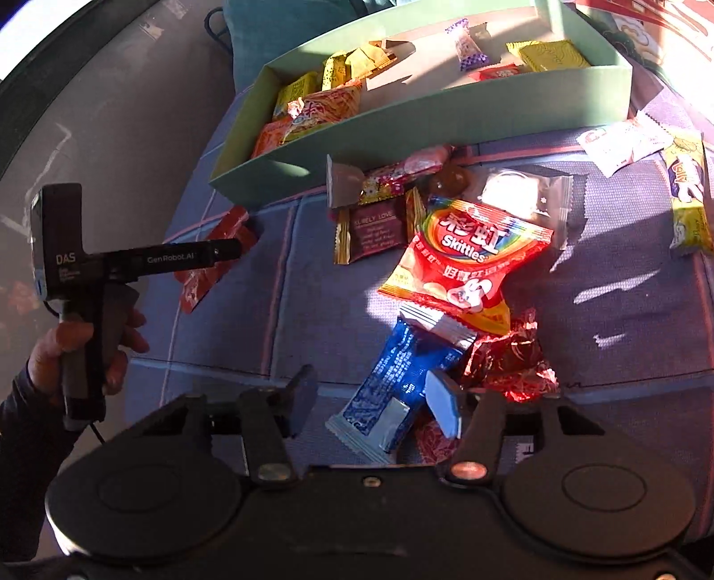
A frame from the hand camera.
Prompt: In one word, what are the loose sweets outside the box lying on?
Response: Cloth

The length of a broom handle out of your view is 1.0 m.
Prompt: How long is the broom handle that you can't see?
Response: The broom handle is 1.0 m long.

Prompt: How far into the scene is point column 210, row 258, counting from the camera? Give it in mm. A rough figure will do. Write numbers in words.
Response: Two hundred forty-two millimetres.

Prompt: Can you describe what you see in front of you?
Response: Assorted wrapped sweets lie on a dark cloth and in an open box, with a gripper's jaws in the foreground and a hand holding another gripper device at the left.

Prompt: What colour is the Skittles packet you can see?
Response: The Skittles packet is mainly red.

